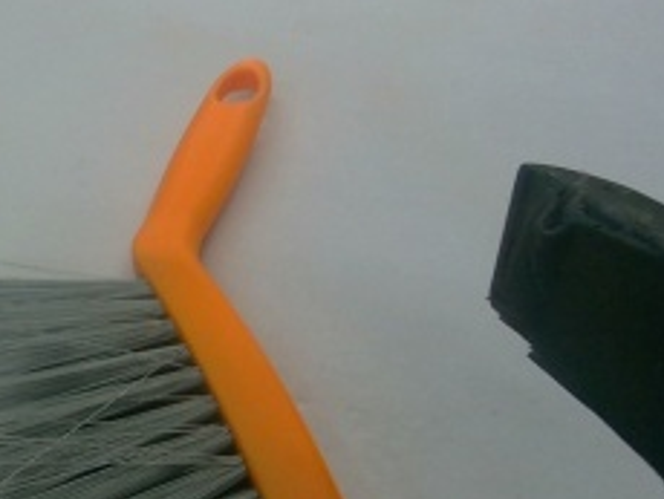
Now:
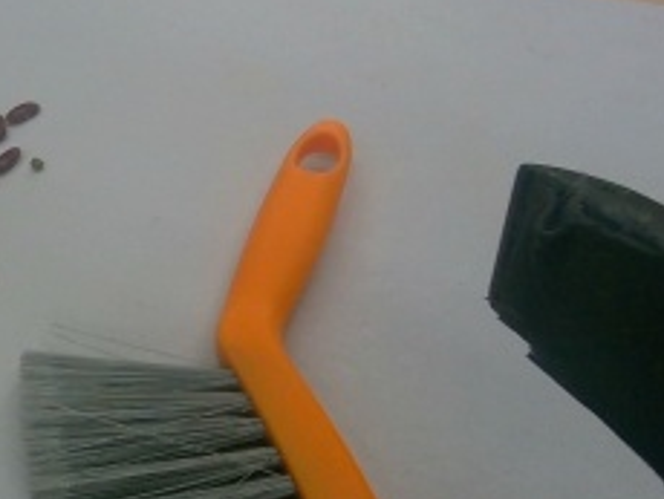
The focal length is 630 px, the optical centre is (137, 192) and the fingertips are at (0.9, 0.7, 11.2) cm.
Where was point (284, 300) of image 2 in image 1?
[202, 217]
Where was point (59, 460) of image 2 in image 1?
out of view
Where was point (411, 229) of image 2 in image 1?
[332, 154]
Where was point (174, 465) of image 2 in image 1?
[86, 367]
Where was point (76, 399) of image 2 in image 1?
out of view
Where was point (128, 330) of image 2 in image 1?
[50, 258]
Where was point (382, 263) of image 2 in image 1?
[303, 185]
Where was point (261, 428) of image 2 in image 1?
[173, 328]
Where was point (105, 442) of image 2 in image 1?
[18, 351]
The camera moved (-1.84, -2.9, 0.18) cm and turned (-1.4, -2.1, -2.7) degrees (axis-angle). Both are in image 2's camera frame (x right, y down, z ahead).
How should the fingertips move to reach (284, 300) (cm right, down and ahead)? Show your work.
In image 1: (202, 217)
Lens distortion: small
Corrected for the turn = (202, 217) rotated by (1.4, 2.1, 2.7) degrees = (224, 205)
Parallax in y = 205 − 300 = -95 px
Pixels from centre = 205 − 192 = 13 px
Depth = (focal length × move down − pixels from centre × move ahead) / parallax = (630 × (-2.9) − 13 × 0.18) / (-95) = (-1827 − 2.34) / (-95) = -1829.34 / (-95) = 19.3 cm
Right of the camera = (x − centre x) × depth / focal length = (284 − 137) × 19.3 / 630 = 4.5 cm
Down from the camera = (y − centre y) × depth / focal length = (300 − 192) × 19.3 / 630 = 3.3 cm
Offset = (right, down, depth) − fingertips = (4.5, 3.3, 19.3) − (0.9, 0.7, 11.2) = (3.6, 2.6, 8.1) cm
Between the fingers? no
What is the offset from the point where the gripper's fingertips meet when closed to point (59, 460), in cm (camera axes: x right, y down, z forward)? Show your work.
In image 1: out of view, so can't triangulate
Depth by eye ≈ 16.7 cm
Right of the camera = (x − centre x) × depth / focal length = (59 − 137) × 16.7 / 630 = -2.1 cm
Down from the camera = (y − centre y) × depth / focal length = (460 − 192) × 16.7 / 630 = 7.1 cm
Offset = (right, down, depth) − fingertips = (-2.1, 7.1, 16.7) − (0.9, 0.7, 11.2) = (-3.0, 6.4, 5.5) cm
Between the fingers? no
